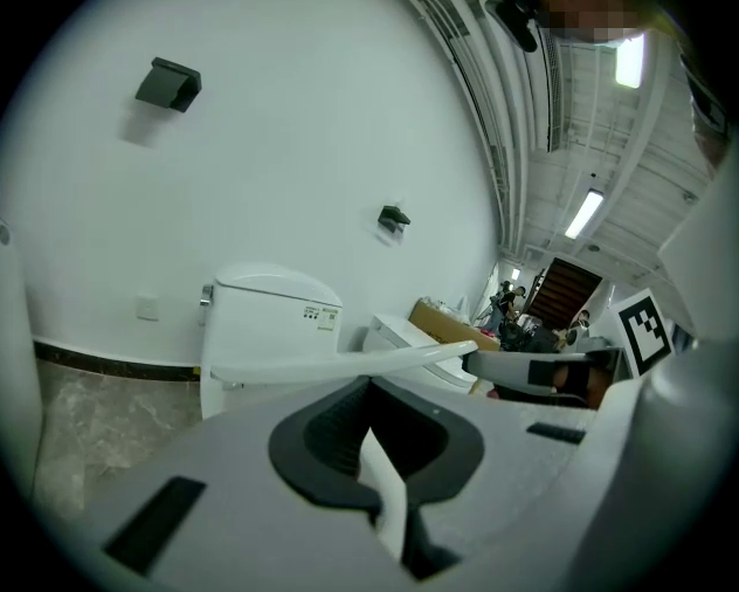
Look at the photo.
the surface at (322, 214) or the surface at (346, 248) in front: the surface at (322, 214)
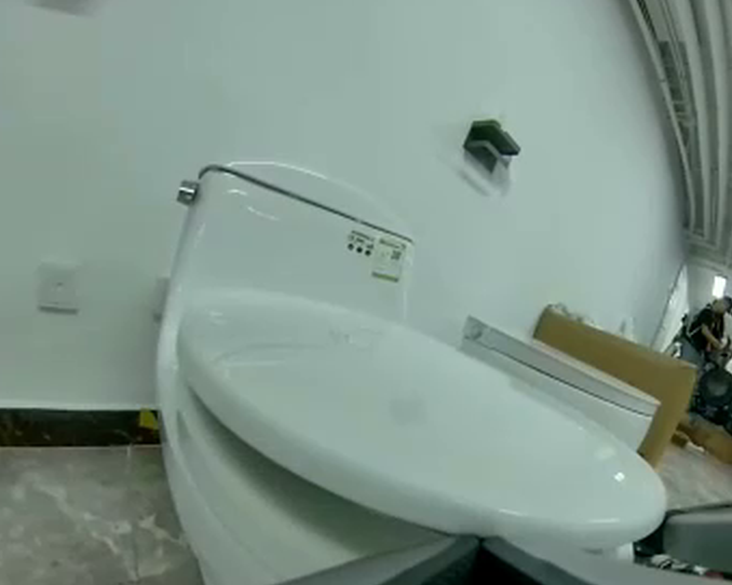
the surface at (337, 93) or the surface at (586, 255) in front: the surface at (337, 93)
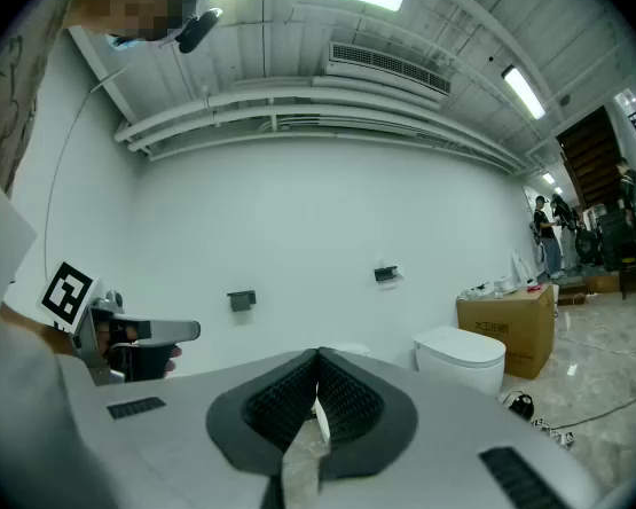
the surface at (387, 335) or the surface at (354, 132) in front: the surface at (387, 335)
